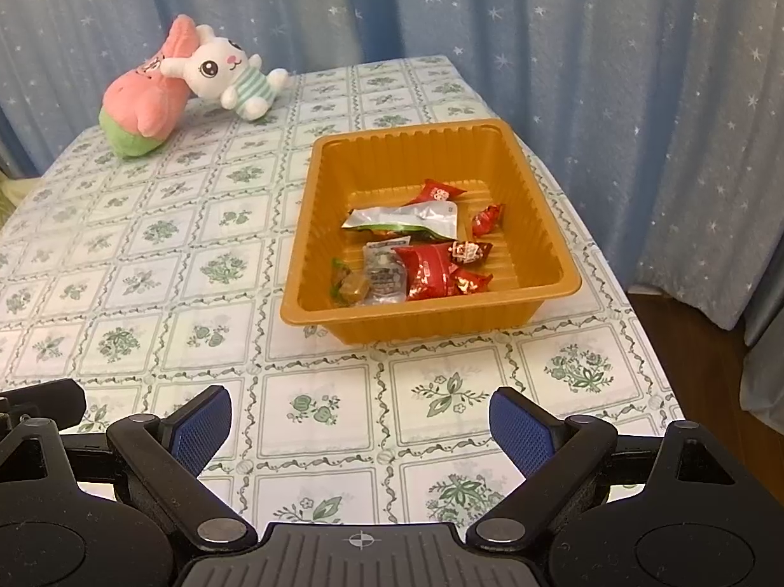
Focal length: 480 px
camera range to the pink-and-green plush at [144, 105]: 64 cm.
the orange tray width, estimated: 21 cm.
viewer distance to the orange tray: 52 cm.
depth to the white bunny plush at [219, 70]: 66 cm.
the orange tray at [374, 168] to the white bunny plush at [219, 70] dist: 34 cm.
